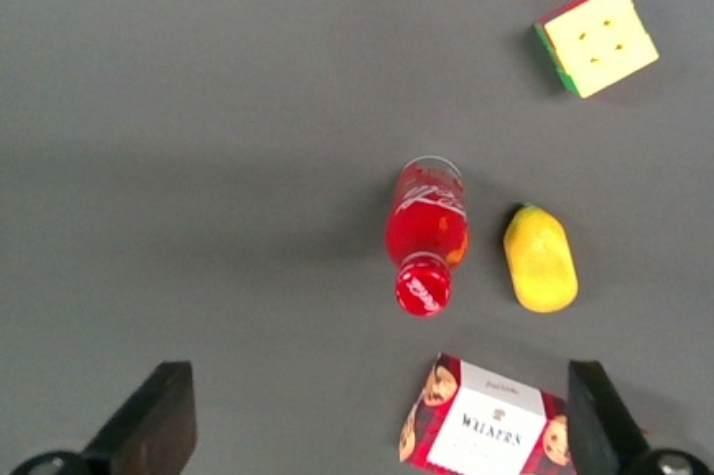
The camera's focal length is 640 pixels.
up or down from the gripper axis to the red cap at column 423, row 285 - Down.
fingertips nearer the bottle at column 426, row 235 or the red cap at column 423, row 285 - The red cap.
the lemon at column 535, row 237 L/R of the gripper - Right.
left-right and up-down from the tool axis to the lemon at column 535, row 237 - Right by 3.8 inches, down by 1.8 inches.
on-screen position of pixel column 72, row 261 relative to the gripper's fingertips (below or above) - Above.
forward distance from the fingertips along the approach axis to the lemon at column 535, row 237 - 12.0 inches.
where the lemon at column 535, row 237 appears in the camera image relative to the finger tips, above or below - Above.
